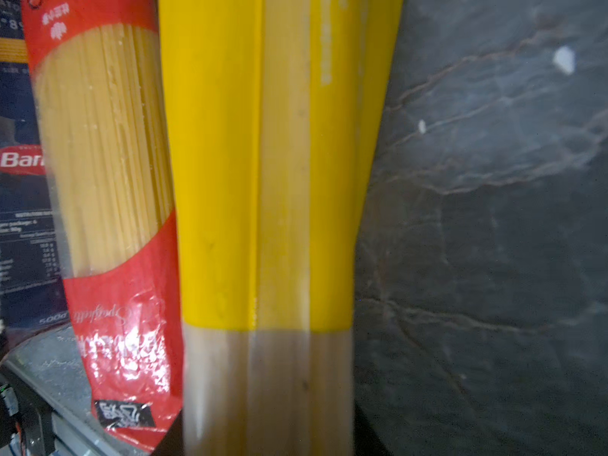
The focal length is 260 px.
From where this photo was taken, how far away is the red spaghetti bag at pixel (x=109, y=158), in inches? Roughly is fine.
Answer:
About 5 inches.
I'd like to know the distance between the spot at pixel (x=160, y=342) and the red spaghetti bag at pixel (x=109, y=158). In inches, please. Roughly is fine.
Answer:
About 4 inches.
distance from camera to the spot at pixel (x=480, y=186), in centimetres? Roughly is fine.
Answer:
About 8 centimetres.
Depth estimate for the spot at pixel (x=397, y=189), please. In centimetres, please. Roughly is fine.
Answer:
About 9 centimetres.
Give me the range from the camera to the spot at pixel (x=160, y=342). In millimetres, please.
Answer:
About 121 millimetres.
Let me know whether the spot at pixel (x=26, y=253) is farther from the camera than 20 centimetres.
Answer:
Nope.
